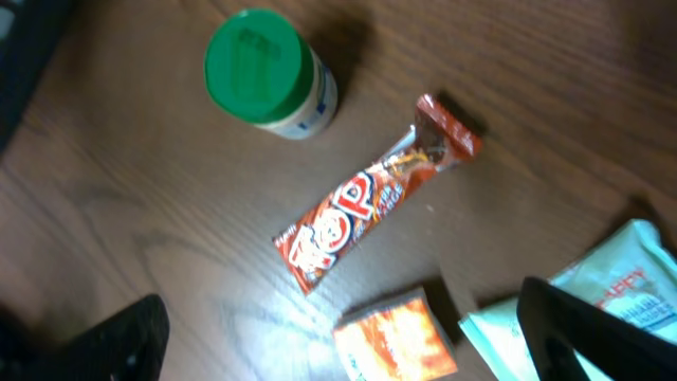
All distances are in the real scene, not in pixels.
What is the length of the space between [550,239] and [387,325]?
12.4cm

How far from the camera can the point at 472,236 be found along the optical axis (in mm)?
244

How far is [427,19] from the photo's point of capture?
25.5cm

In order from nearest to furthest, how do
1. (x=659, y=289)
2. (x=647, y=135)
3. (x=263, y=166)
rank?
(x=659, y=289) < (x=647, y=135) < (x=263, y=166)

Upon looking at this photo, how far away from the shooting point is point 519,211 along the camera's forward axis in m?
0.236

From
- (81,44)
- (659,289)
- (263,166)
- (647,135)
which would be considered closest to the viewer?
(659,289)

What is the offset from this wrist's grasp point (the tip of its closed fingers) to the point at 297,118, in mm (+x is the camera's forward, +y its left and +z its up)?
(130, 24, 81)

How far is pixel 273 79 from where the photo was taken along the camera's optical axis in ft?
0.645

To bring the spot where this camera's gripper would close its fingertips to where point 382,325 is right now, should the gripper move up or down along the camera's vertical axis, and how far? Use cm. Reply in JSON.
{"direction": "down", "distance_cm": 5.7}

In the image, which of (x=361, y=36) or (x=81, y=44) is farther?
(x=81, y=44)

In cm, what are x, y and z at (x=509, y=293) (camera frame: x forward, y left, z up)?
(23.7, -12.1, -7.3)

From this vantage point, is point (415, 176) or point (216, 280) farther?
point (216, 280)

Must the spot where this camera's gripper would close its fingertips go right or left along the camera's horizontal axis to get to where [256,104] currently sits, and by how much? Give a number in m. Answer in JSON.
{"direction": "left", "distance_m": 0.046}

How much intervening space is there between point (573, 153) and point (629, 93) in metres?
0.050

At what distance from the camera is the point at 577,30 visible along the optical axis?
22.9 cm

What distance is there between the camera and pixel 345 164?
0.271 m

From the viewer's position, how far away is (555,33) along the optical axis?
0.761 feet

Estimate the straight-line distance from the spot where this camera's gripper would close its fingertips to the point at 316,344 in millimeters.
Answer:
201

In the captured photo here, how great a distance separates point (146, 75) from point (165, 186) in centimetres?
11.0

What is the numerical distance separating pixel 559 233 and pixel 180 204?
304 mm

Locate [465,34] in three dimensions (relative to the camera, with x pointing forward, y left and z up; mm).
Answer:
(248, -95, 112)

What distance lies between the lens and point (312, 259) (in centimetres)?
25.5

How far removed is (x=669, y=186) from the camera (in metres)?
0.213

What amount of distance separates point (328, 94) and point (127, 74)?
223 mm

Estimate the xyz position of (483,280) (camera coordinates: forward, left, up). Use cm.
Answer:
(24.1, -10.5, -6.5)

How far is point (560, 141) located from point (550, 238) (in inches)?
2.60
